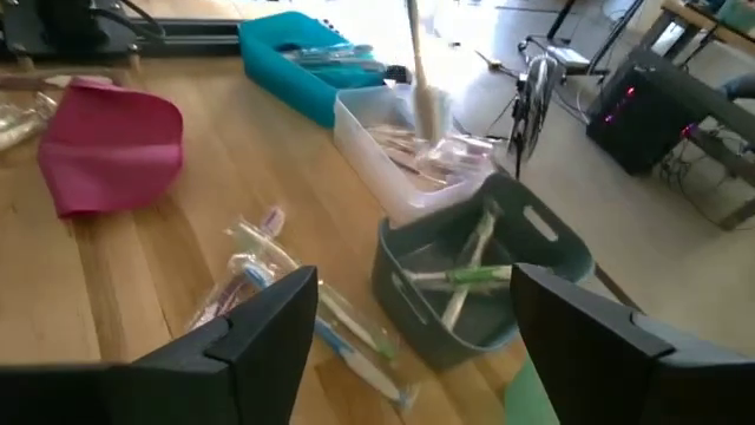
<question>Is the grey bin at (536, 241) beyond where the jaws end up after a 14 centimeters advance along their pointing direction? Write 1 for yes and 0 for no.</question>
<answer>1</answer>
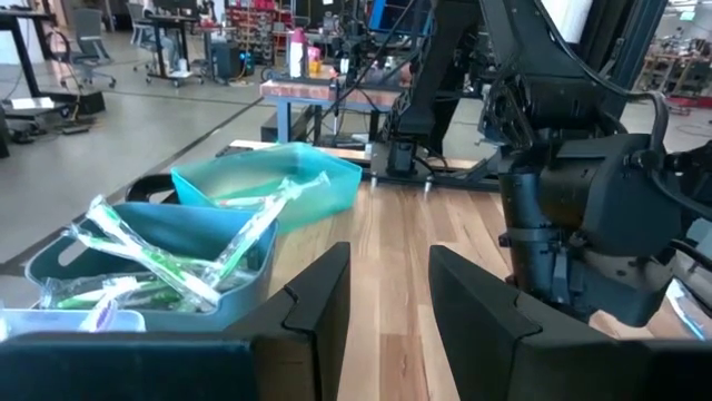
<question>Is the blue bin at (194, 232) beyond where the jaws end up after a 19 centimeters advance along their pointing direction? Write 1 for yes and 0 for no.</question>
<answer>1</answer>
